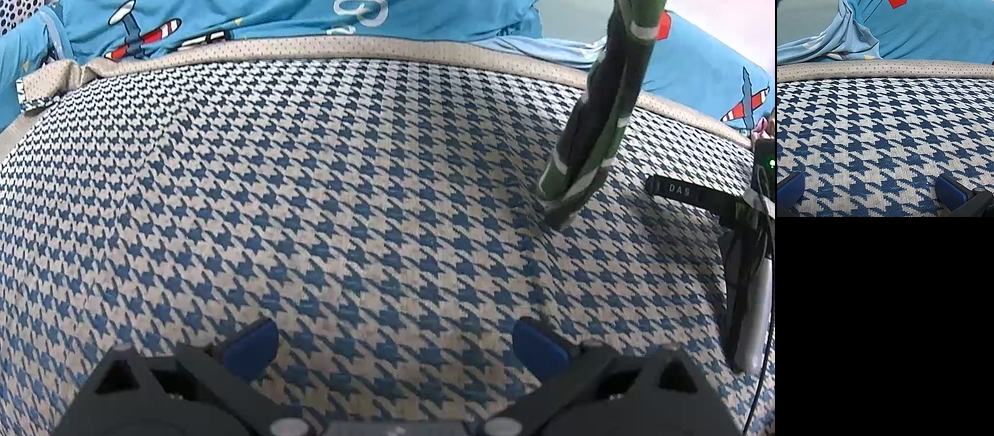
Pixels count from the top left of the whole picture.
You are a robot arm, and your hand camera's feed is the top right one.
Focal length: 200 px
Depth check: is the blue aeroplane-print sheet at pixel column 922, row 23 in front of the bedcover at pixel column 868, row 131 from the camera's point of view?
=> No
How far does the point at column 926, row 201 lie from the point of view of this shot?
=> About 0.137m
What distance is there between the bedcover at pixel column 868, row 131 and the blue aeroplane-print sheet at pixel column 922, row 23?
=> About 0.245m
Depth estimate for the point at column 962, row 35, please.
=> About 0.361m
